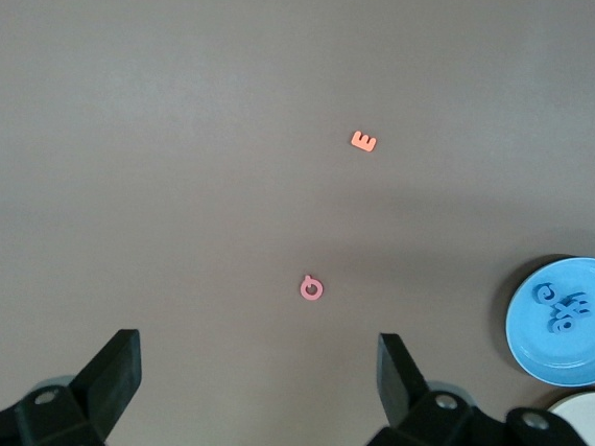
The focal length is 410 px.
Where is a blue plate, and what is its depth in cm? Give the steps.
Pixel: (561, 314)
Edge pixels: (561, 260), (561, 385)
Span in the image = 385 - 260 = 125 px
True span ~ 19.2 cm
Distance from the camera = focal length * true span / span in the image = 410 * 19.2 / 125 = 63.0 cm
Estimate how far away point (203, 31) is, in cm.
56.8
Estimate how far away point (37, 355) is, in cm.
65.0
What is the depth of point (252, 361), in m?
0.637
